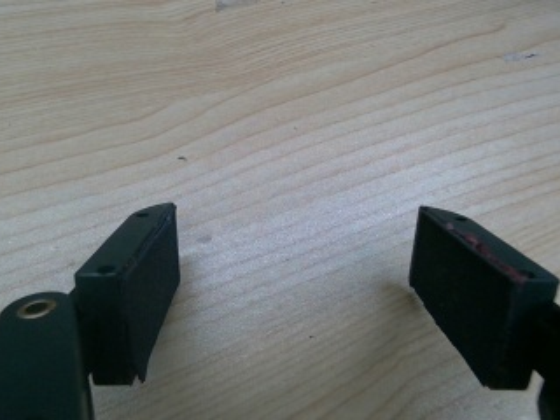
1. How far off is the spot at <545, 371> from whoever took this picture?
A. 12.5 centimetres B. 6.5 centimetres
B
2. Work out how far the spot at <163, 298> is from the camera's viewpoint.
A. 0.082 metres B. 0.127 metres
A
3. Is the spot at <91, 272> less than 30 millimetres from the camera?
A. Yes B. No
B
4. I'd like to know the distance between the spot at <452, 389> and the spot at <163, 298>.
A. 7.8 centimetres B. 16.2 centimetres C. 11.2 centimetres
A
